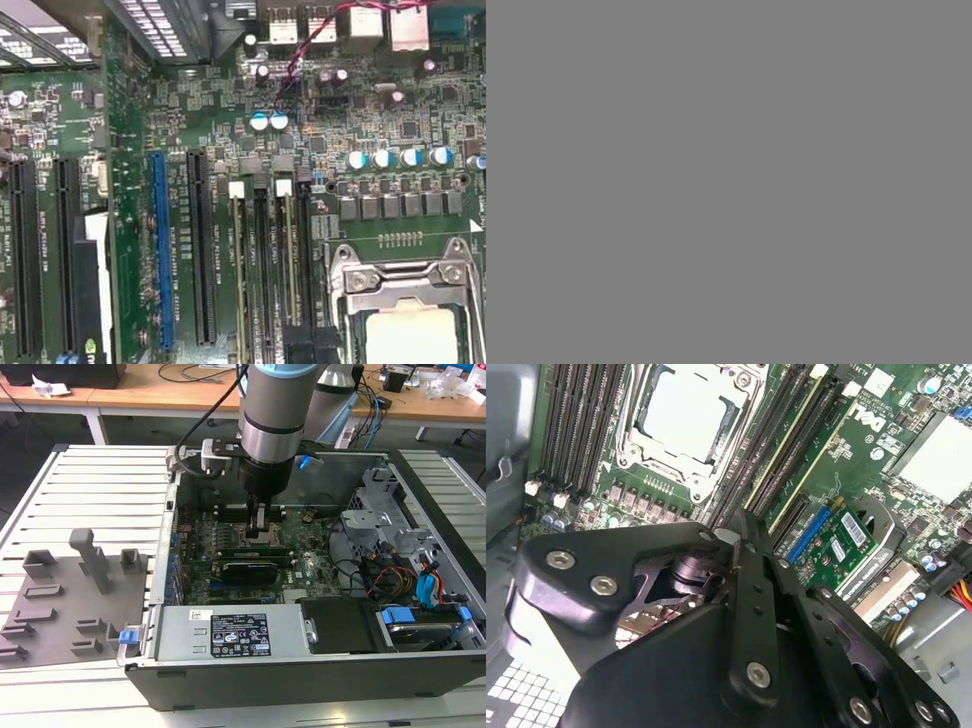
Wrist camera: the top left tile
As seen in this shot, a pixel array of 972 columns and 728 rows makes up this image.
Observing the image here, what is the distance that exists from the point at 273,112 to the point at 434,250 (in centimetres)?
10.3

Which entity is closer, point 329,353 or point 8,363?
point 329,353

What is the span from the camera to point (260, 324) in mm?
223

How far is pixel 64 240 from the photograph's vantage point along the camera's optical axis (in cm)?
22.3

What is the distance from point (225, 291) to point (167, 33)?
119mm

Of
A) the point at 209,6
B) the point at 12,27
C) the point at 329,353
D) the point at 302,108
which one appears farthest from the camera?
the point at 302,108

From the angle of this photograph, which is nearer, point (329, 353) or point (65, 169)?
point (329, 353)

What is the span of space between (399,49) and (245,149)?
0.083 metres

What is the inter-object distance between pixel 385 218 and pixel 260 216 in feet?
0.196

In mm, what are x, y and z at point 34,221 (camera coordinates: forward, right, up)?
(227, -97, -19)

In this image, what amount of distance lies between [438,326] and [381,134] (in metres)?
0.095

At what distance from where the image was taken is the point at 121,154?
165mm

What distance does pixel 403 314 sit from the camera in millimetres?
216

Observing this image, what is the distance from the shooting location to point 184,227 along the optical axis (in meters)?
0.227

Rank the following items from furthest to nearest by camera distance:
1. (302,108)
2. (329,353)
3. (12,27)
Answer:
(302,108), (12,27), (329,353)

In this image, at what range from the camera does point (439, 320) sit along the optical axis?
0.706 ft

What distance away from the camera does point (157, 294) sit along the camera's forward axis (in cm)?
20.8

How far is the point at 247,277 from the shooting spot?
223 millimetres

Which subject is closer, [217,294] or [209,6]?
[209,6]

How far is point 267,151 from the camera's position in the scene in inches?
8.86

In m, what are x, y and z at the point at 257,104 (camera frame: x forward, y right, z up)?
(0.226, 0.007, 0.038)

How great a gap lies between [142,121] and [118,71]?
3.3 centimetres

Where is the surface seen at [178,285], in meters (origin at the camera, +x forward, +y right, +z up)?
(0.227, -0.030, -0.049)
